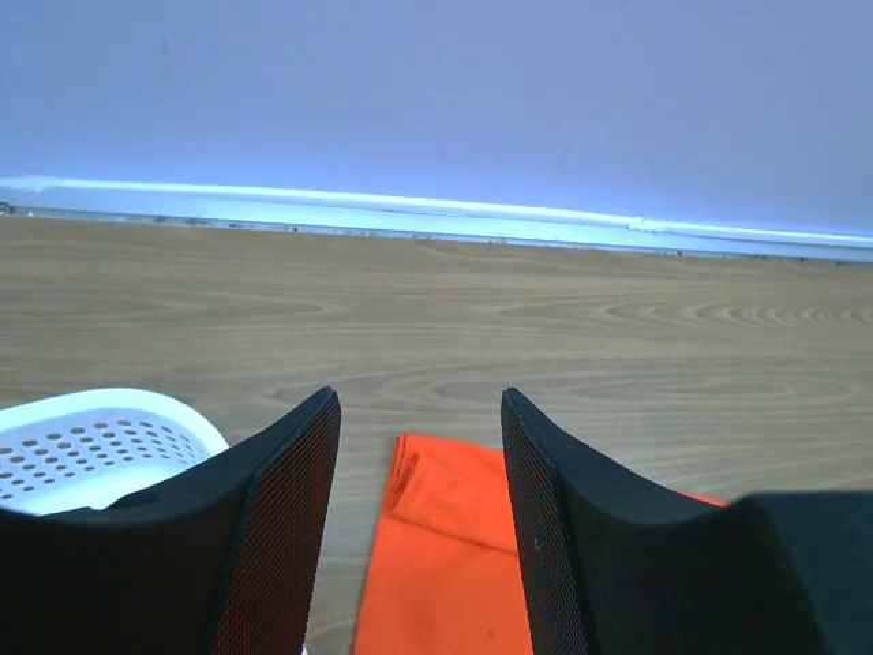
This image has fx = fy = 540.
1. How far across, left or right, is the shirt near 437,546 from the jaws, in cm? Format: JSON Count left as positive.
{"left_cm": -0.4}
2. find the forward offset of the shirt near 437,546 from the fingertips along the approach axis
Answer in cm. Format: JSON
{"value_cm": 3.5}
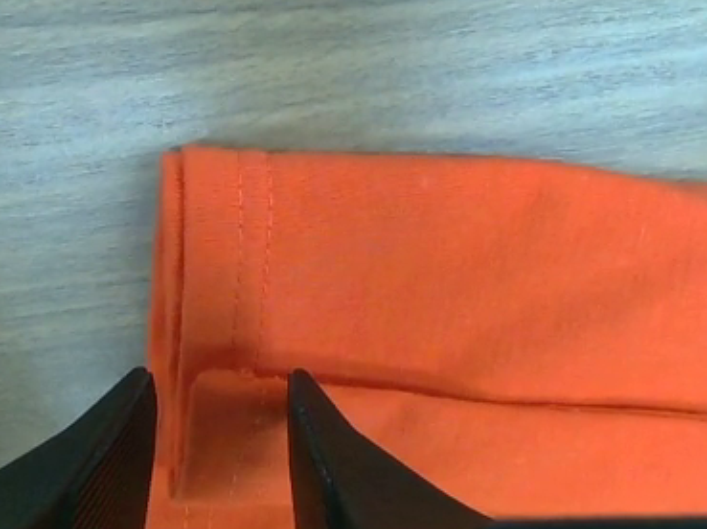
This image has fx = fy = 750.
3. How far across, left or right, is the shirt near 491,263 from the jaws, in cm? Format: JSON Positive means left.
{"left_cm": -5.9}
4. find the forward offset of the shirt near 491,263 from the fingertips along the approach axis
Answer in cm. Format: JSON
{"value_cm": 2.6}
